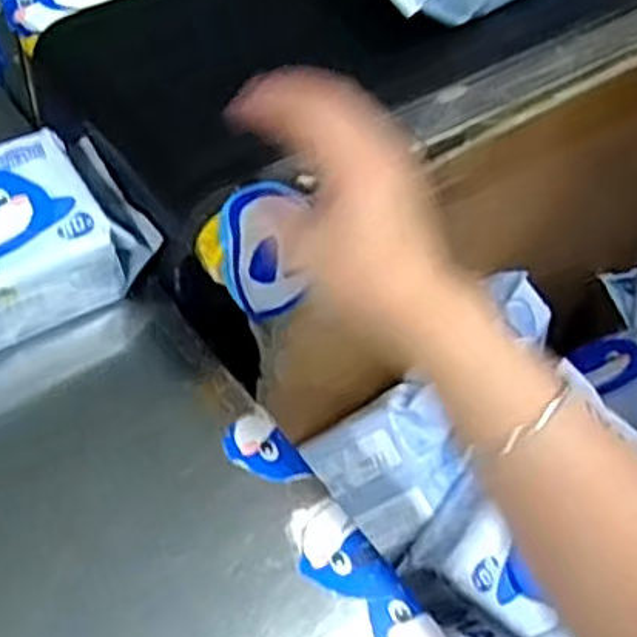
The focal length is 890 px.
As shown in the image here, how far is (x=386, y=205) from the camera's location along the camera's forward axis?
1.367 ft

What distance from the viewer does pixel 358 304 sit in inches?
17.09

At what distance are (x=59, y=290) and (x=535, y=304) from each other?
1.207ft

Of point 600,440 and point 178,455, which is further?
point 178,455

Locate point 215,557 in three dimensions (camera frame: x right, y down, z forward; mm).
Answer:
(-59, 135, 499)

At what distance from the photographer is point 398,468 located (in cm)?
65.3

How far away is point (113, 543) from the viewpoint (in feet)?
1.635

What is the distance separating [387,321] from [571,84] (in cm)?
28.7

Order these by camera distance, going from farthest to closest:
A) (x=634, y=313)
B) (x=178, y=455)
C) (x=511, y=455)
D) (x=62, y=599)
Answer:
1. (x=634, y=313)
2. (x=178, y=455)
3. (x=62, y=599)
4. (x=511, y=455)

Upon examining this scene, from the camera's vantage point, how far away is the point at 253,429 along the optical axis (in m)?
0.544

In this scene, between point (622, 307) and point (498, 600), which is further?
point (622, 307)

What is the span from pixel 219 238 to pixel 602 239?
54.9 centimetres

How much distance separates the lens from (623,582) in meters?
0.384

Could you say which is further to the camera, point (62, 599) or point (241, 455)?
point (241, 455)

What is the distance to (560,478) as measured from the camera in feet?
1.325

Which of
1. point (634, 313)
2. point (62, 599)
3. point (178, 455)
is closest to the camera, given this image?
point (62, 599)

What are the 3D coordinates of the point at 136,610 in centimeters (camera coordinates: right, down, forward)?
(-9.9, 15.9, 47.9)

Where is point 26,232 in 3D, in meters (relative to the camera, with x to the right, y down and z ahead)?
(-0.176, -0.052, 0.528)

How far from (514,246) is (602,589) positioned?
0.525 meters

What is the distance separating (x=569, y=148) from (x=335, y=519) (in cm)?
45.2

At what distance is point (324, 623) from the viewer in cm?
48.6

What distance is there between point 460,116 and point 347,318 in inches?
8.16

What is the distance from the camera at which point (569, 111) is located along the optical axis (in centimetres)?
77.6
